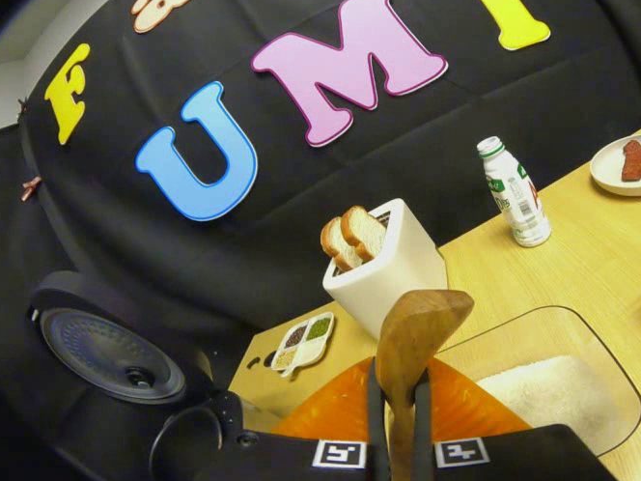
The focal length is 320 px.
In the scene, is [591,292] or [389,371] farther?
[591,292]

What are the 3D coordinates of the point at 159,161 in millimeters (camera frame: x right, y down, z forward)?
(-440, -218, 722)

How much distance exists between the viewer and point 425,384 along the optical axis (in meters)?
0.104

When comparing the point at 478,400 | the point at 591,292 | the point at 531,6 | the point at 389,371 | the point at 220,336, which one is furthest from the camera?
the point at 220,336

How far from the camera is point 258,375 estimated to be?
2.091 ft

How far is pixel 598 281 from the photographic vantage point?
0.877 ft

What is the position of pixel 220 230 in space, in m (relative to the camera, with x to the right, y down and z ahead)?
(-0.257, -0.025, 0.765)

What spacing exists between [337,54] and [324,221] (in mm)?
435

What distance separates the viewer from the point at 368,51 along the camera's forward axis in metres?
0.553

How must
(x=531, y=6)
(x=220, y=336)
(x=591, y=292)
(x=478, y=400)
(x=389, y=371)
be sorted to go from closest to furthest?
1. (x=478, y=400)
2. (x=389, y=371)
3. (x=591, y=292)
4. (x=531, y=6)
5. (x=220, y=336)

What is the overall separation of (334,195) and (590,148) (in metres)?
0.671

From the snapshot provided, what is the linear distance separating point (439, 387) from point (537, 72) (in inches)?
30.47

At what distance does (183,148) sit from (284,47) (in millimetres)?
364

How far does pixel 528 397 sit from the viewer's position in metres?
0.206

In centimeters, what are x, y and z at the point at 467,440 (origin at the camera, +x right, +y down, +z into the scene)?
(3.6, 6.6, 6.4)

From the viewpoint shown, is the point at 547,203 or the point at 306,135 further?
the point at 306,135

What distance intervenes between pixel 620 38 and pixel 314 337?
47.70 inches

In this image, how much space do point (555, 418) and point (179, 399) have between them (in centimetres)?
42.8

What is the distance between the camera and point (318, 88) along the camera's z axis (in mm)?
607

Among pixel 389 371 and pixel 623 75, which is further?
pixel 623 75

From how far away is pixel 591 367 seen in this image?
0.187 metres

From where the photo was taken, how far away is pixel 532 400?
0.200m

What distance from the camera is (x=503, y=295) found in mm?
386
